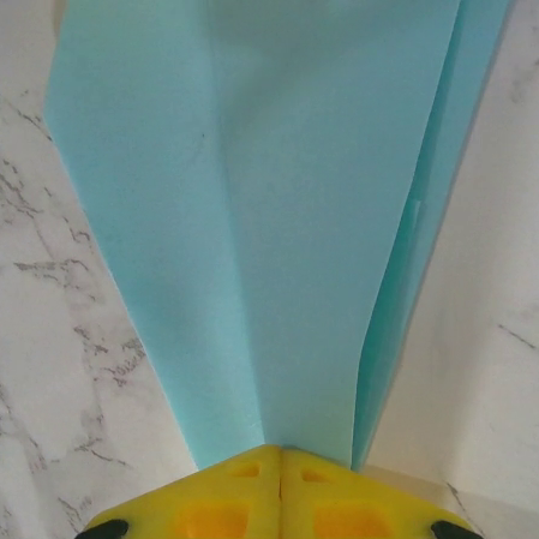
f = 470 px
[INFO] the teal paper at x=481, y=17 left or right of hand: right
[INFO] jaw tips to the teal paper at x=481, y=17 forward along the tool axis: 13 mm
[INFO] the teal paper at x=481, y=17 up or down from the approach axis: up
